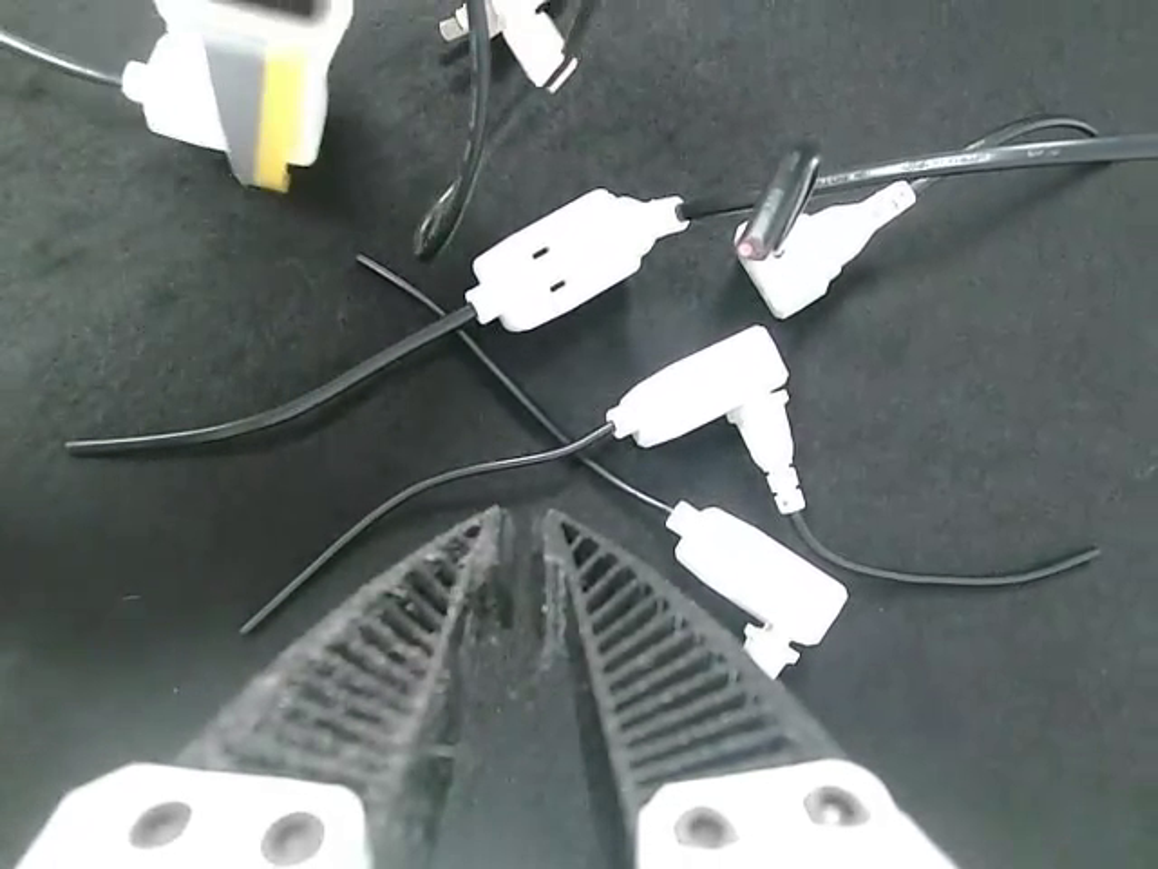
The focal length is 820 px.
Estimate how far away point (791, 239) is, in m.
0.279
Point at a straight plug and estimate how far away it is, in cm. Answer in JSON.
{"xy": [759, 574], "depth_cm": 25.0}
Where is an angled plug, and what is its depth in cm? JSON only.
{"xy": [702, 384], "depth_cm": 26.2}
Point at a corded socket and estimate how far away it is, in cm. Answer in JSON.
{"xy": [574, 259], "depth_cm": 26.1}
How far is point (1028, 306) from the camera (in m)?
0.310
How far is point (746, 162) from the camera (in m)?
0.306
